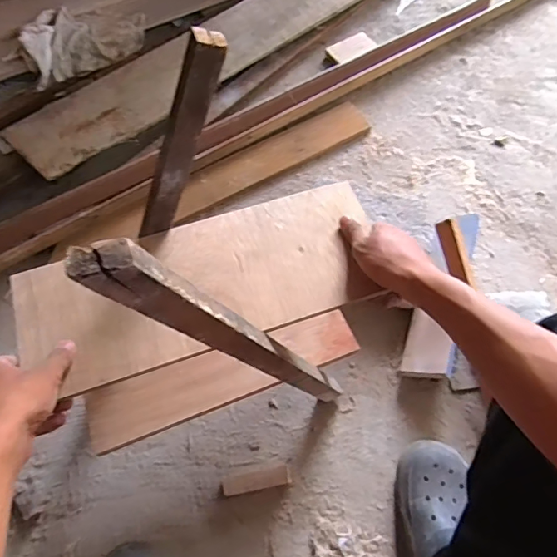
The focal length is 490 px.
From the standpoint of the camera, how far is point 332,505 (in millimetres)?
741

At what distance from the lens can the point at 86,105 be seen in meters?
1.006

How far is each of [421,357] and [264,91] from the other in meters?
0.686

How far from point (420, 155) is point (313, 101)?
0.850 ft

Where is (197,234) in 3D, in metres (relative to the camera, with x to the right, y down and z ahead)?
(-0.093, -0.050, 0.556)

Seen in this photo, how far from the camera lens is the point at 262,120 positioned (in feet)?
3.396

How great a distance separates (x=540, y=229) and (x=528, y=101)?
339mm

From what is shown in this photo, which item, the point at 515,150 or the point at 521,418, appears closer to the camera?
the point at 521,418

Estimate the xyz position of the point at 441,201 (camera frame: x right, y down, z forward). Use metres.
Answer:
(0.325, -0.154, 0.972)

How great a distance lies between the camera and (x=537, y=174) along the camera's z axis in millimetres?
1001

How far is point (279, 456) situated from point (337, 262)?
385 millimetres

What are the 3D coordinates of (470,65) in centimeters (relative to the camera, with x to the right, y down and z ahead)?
(44.9, -49.9, 113.7)

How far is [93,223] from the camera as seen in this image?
92.2 cm

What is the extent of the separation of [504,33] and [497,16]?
0.101 meters

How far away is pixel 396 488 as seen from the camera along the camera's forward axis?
0.733 m

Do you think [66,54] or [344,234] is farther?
[66,54]

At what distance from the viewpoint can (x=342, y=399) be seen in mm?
807

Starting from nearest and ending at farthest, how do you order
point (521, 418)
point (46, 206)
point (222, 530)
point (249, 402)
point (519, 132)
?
1. point (521, 418)
2. point (222, 530)
3. point (249, 402)
4. point (46, 206)
5. point (519, 132)

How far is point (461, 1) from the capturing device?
121.7 centimetres

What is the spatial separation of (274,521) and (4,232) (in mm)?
726

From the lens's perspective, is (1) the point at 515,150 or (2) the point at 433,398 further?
(1) the point at 515,150

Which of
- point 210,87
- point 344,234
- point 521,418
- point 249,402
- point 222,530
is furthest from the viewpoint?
point 249,402

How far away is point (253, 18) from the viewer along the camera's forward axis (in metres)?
1.125
